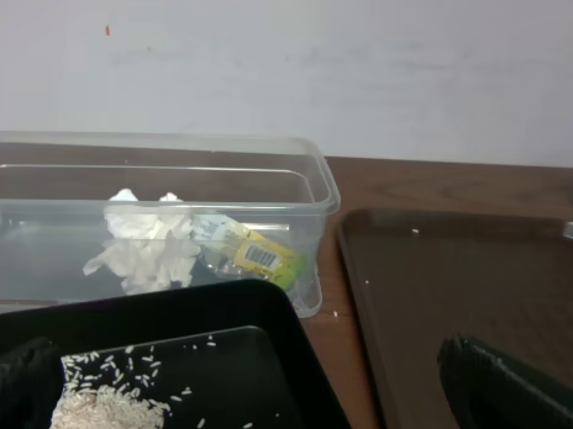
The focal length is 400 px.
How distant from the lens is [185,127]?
57.9 centimetres

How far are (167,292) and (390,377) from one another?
0.168 m

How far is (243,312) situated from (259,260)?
0.042m

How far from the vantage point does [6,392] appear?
7.4 cm

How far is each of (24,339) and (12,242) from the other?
7.2cm

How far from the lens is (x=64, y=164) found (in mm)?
373

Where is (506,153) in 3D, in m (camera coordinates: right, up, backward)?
(0.333, 0.093, -0.642)

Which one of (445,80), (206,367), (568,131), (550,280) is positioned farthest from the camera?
(568,131)

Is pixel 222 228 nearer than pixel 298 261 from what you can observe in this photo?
Yes

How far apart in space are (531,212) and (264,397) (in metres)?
0.428

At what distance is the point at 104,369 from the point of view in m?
0.264

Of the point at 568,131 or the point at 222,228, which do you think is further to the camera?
the point at 568,131

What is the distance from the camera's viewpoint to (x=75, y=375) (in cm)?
25.8

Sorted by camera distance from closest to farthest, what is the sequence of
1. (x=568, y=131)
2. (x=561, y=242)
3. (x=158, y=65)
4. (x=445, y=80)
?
(x=561, y=242)
(x=158, y=65)
(x=445, y=80)
(x=568, y=131)

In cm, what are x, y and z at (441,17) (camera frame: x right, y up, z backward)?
(19.8, 25.4, -53.4)

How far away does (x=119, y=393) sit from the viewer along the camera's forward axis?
25.0 centimetres

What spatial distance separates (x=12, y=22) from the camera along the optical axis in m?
0.490

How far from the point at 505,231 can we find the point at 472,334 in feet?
0.621

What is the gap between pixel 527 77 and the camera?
1.910 feet

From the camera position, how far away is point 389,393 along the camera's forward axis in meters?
0.274

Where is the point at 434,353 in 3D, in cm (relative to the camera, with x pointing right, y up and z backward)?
(11.0, -10.4, -31.1)

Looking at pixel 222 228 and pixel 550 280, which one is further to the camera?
pixel 550 280

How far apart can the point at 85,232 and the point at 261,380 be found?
163mm
